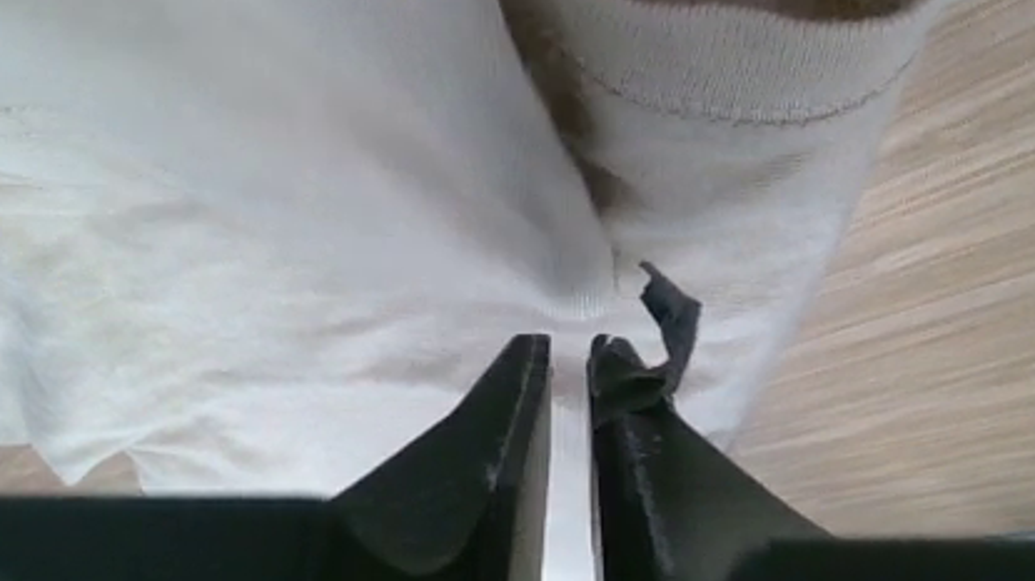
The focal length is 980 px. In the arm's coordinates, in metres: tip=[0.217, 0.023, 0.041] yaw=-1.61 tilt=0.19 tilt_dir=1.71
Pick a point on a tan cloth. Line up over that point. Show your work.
Tan cloth: pixel (185, 163)
Spot straight below the gripper: (583, 280)
Gap right in the image: about -0.070 m
Gap up in the image: about 0.005 m
Image right, in the arm's axes = (cos(yaw), sin(yaw)) = (cos(-1.61), sin(-1.61)) = (-0.039, -0.999)
Image up, in the arm's axes = (-sin(yaw), cos(yaw)) = (0.999, -0.039)
Move = gap right * image right + gap up * image up = -0.070 * (-0.039, -0.999) + 0.005 * (0.999, -0.039) = (0.008, 0.070) m
New position = tip + move = (0.217, 0.023) + (0.008, 0.070) = (0.225, 0.093) m
Distance to move = sqrt(0.008^2 + 0.070^2) = 0.070 m
Already lined up (within 0.02 m)? 0.070 >= 0.02, so no
